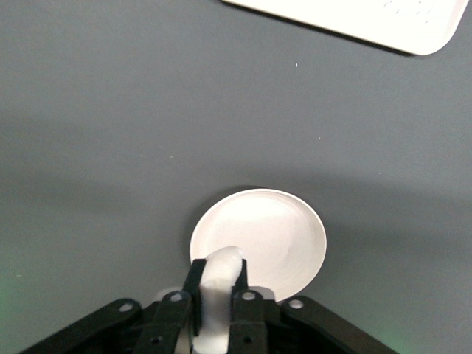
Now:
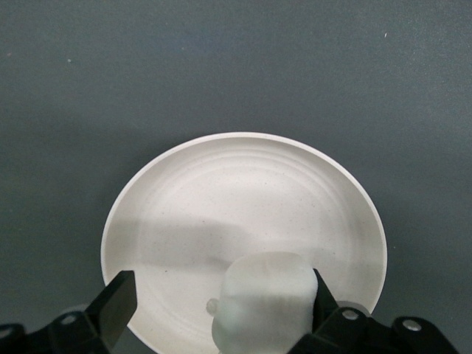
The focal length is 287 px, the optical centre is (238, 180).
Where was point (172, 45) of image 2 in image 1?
[220, 148]
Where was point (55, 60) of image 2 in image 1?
[162, 157]
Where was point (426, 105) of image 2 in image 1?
[341, 167]
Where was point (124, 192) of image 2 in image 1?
[201, 219]
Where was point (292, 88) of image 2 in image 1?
[278, 163]
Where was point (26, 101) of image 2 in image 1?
[146, 176]
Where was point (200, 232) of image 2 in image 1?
[235, 234]
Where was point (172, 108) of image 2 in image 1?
[220, 175]
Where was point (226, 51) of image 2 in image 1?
[246, 149]
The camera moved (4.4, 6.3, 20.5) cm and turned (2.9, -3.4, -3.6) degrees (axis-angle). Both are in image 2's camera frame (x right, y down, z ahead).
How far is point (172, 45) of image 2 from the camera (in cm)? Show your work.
Same point in image 1: (220, 148)
Lens distortion: small
With the camera's turn undone = (220, 148) rotated by (-2.9, 3.4, 3.6) degrees = (239, 162)
Shift in y = 162 - 45 = 117 px
Pixels from centre = 162 - 180 = -18 px
Depth = (focal length * move down - pixels from centre * move ahead) / shift = (287 * 6.3 - (-18) * 20.5) / 117 = (1808.1 - (-369)) / 117 = 2177.1 / 117 = 18.6 cm
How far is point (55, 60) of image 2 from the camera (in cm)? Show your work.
Same point in image 1: (162, 157)
Lens distortion: small
With the camera's turn undone = (162, 157) rotated by (-2.9, 3.4, 3.6) degrees = (181, 168)
Shift in x = 181 - 55 = 126 px
Pixels from centre = 181 - 238 = -57 px
Depth = (focal length * move right - pixels from centre * move ahead) / shift = (287 * 4.4 - (-57) * 20.5) / 126 = (1262.8 - (-1168.5)) / 126 = 2431.3 / 126 = 19.3 cm
